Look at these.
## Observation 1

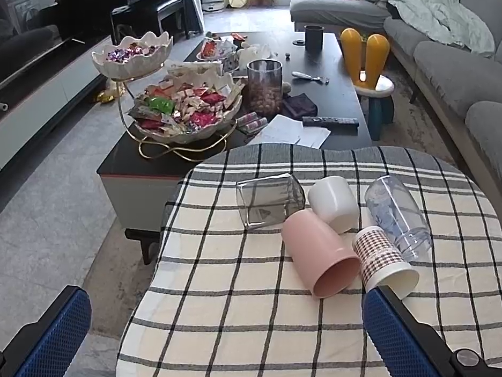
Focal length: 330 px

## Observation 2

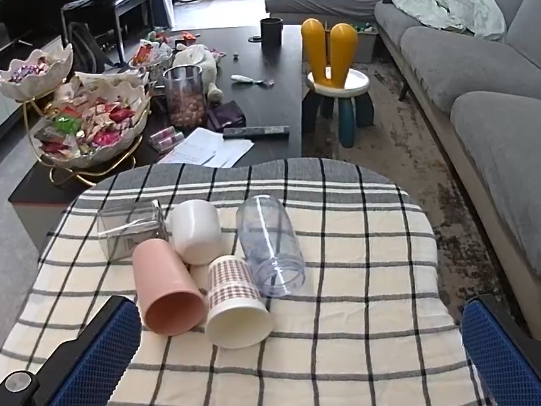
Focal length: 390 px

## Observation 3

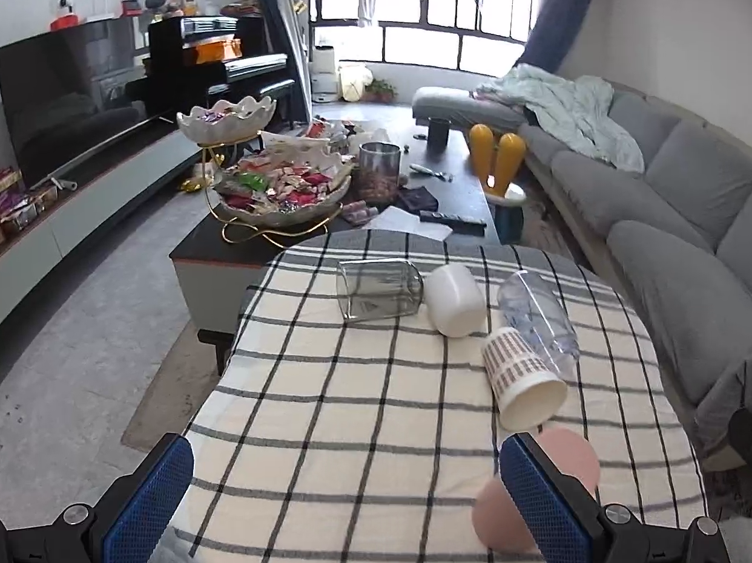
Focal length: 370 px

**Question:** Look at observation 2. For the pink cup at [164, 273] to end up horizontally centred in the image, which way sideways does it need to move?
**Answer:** right

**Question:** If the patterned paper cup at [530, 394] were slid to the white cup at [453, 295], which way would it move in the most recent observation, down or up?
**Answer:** up

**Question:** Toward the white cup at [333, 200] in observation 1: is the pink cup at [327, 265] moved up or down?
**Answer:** up

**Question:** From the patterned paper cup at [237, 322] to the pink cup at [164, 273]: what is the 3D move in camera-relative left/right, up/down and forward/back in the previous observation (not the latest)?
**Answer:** 0.087m to the left, 0.045m up and 0.021m forward

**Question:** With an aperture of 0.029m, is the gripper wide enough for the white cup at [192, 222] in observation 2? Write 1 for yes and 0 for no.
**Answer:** 0

